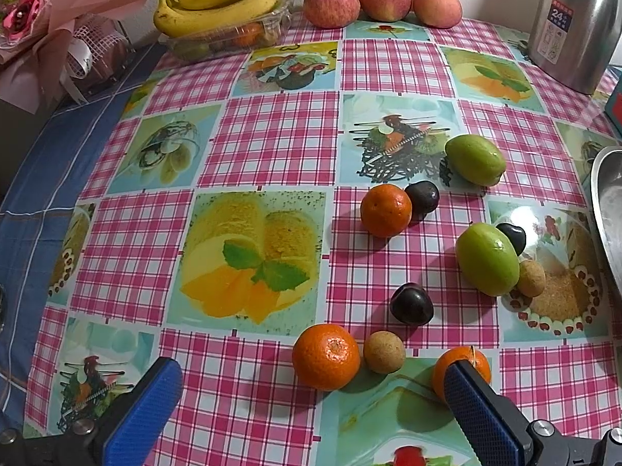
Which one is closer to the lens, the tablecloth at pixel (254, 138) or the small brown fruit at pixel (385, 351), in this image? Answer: The small brown fruit
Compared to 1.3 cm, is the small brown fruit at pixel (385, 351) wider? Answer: Yep
